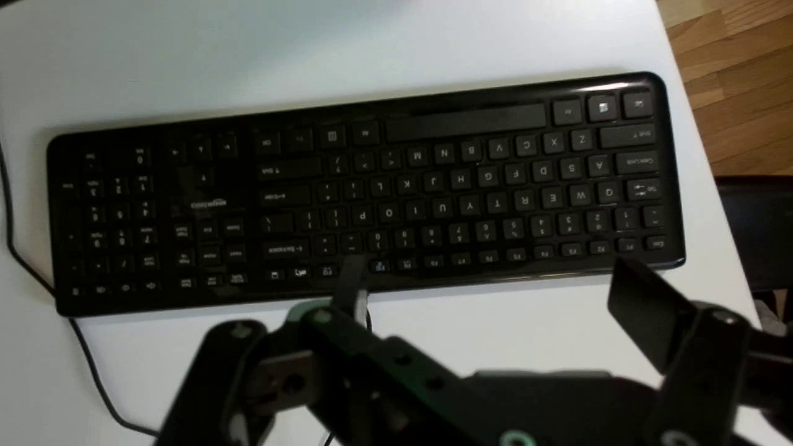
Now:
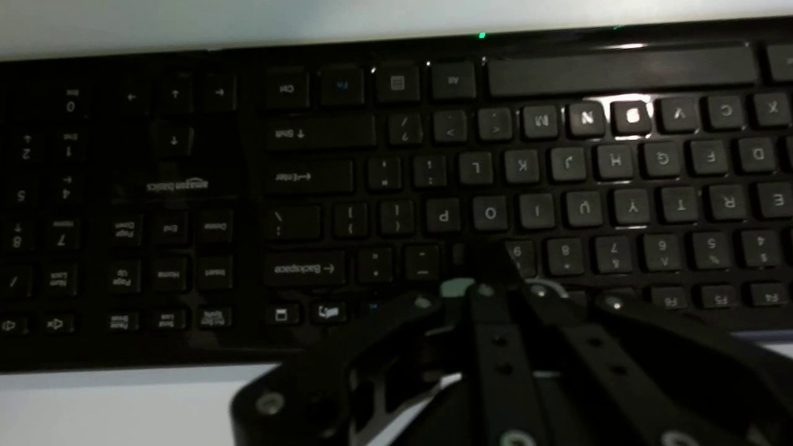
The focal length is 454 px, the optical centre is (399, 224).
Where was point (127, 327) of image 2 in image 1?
[190, 285]
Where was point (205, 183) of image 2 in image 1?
[225, 202]
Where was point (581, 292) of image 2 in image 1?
[440, 255]
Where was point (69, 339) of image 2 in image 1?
[159, 294]
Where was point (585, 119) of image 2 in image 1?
[443, 154]
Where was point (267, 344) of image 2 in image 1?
[270, 291]
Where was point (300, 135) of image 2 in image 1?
[276, 171]
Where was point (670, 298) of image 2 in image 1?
[488, 257]
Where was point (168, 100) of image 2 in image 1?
[197, 153]
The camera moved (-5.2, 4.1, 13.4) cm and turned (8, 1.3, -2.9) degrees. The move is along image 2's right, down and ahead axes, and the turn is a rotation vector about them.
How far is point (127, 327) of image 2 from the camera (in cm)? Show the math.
Match in image 1: (190, 285)
Lens distortion: small
Corrected for the turn = (190, 285) rotated by (-8, -1.3, 2.9) degrees = (167, 341)
Shift in x = 167 − 127 = 40 px
Pixels from centre = 167 − 399 = -232 px
Depth = (focal length × move right − pixels from centre × move ahead) / shift = (454 × (-5.2) − (-232) × 13.4) / 40 = (-2360.8 − (-3108.8)) / 40 = 748 / 40 = 18.7 cm
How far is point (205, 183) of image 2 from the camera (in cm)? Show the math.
Match in image 1: (225, 202)
Lens distortion: small
Corrected for the turn = (225, 202) rotated by (-8, -1.3, 2.9) degrees = (213, 256)
Shift in y = 256 − 183 = 73 px
Pixels from centre = 256 − 224 = 32 px
Depth = (focal length × move down − pixels from centre × move ahead) / shift = (454 × 4.1 − 32 × 13.4) / 73 = (1861.4 − 428.8) / 73 = 1432.6 / 73 = 19.6 cm
